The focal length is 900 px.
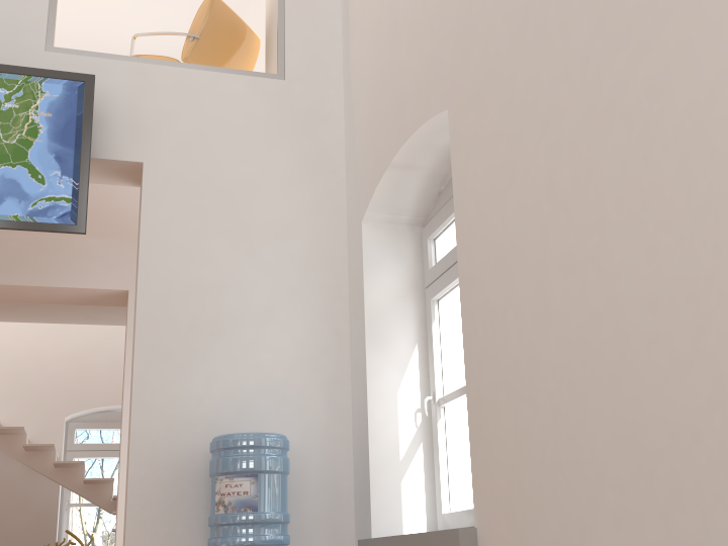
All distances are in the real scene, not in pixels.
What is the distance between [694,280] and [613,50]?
734 mm

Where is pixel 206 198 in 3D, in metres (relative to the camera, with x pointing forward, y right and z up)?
(4.92, -0.85, 0.40)

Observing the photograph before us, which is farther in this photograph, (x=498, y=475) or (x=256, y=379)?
(x=256, y=379)

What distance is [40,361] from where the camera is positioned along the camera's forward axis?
34.8 feet

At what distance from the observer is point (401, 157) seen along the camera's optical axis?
4273 mm

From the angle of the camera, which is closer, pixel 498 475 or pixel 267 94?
pixel 498 475

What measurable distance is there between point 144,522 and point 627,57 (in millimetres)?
3202

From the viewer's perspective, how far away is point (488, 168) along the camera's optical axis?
315 cm

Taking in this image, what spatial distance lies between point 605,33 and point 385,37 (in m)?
2.24

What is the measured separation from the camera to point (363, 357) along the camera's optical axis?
4613mm

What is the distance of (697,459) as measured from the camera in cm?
194

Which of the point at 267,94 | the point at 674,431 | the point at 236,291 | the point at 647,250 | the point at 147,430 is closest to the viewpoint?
the point at 674,431

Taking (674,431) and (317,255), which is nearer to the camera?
(674,431)

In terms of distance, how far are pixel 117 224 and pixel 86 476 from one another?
655 cm

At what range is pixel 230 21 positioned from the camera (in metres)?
5.31

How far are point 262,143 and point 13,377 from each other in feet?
21.8

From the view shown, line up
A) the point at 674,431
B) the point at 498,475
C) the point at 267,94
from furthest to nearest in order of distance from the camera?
the point at 267,94
the point at 498,475
the point at 674,431

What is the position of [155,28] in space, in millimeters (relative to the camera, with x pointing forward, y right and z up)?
(5164, -1184, 1389)

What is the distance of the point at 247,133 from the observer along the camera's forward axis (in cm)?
510

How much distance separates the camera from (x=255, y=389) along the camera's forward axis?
15.3ft

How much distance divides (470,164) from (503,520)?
1282 millimetres

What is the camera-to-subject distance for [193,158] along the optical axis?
497cm

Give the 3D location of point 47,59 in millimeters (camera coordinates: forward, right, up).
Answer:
(4913, -1699, 1149)
